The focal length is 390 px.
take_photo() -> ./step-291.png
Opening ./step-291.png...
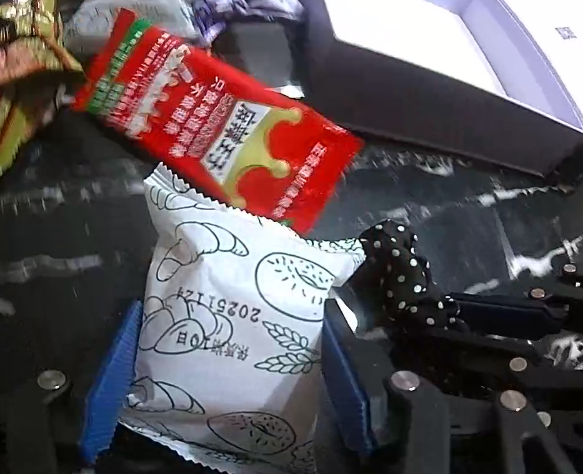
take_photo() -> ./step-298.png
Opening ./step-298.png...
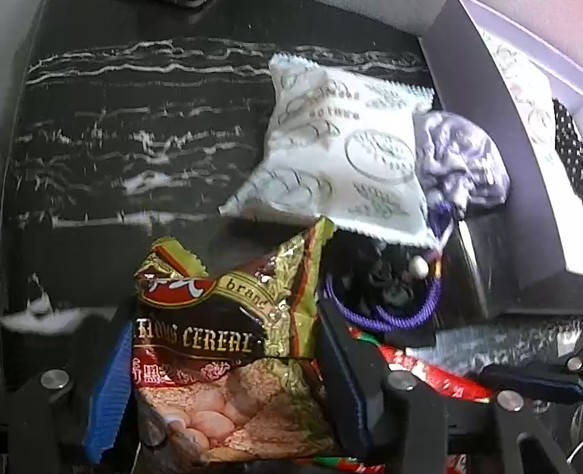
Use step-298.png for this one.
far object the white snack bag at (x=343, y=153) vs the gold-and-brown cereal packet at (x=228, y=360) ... The white snack bag
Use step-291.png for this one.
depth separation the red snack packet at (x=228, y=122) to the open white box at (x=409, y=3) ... 17.5 cm
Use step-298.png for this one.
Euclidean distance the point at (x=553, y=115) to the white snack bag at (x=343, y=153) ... 21.0 cm
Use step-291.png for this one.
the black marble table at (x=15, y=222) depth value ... 13.8 cm
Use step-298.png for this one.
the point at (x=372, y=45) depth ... 25.7 cm
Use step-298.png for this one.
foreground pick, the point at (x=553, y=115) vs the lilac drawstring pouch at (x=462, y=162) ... The lilac drawstring pouch at (x=462, y=162)
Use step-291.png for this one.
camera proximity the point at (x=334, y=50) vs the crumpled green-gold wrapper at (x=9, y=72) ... The crumpled green-gold wrapper at (x=9, y=72)
